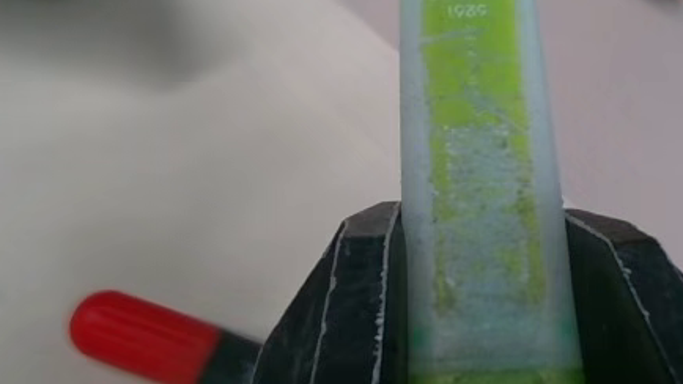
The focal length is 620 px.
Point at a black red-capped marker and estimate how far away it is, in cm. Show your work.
Pixel: (161, 345)
Edge pixels: (150, 380), (175, 312)
Size in the image = sqrt((175 - 150)^2 + (380 - 312)^2) = 72 px
True size: about 1.8 cm
Depth = focal length * true size / size in the image = 620 * 1.8 / 72 = 15.5 cm
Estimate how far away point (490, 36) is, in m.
0.10
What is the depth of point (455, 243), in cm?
8.6
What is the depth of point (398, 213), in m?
0.09
